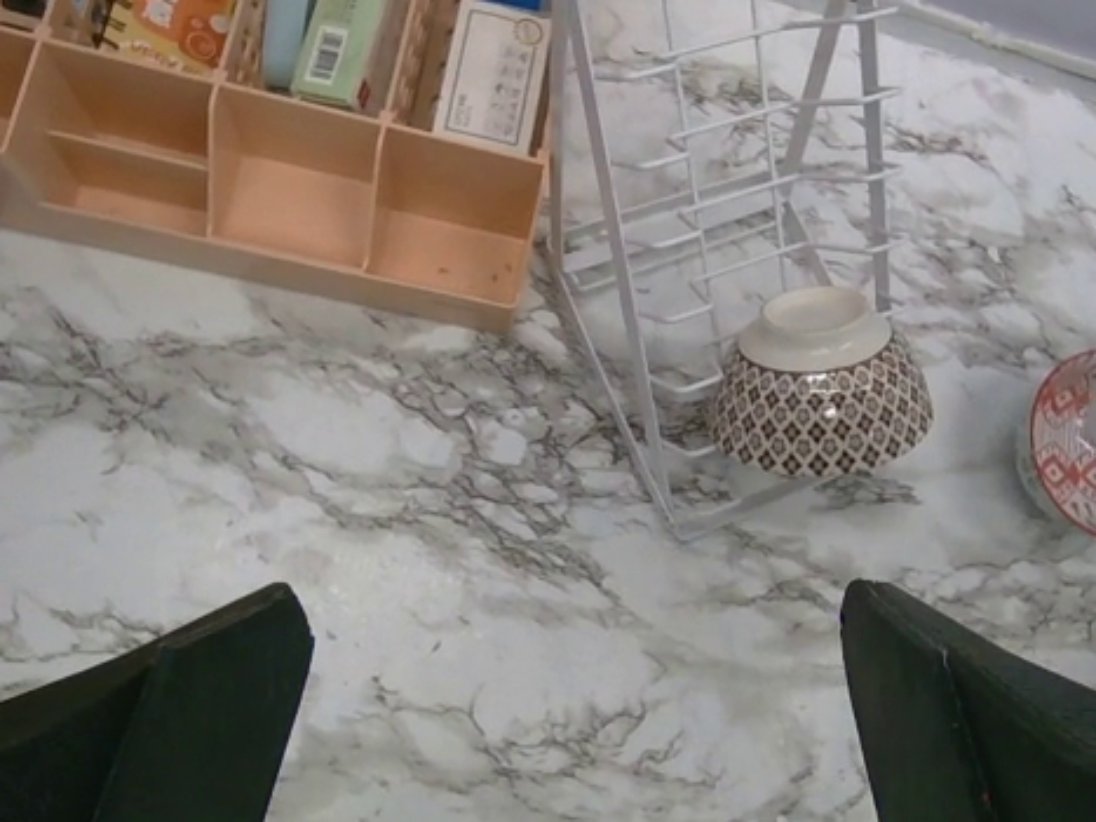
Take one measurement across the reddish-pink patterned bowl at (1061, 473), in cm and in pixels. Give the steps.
Actual size ≈ 10.3 cm
Edge pixels: (1059, 365), (1073, 524)
Size in pixels = √((1073 - 1059)² + (524 - 365)²) = 160 px
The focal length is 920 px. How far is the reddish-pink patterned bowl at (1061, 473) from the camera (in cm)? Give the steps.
Distance = focal length × actual size / size in pixels = 920 × 10.3 / 160 = 59.2 cm
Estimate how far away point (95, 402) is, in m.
0.48
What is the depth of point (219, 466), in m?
0.49
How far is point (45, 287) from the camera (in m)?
0.49
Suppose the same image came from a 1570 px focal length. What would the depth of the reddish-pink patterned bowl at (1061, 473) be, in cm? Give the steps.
Distance = focal length × actual size / size in pixels = 1570 × 10.3 / 160 = 101.1 cm
